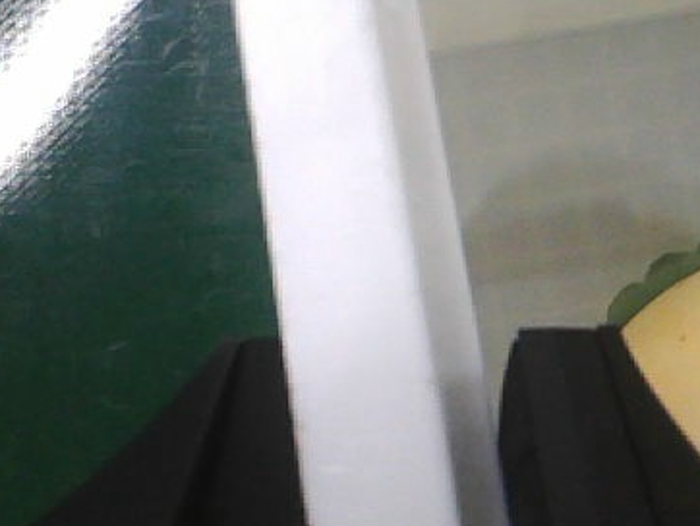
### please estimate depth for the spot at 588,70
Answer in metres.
0.32

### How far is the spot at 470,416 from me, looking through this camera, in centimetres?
9

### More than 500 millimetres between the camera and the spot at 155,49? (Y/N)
N

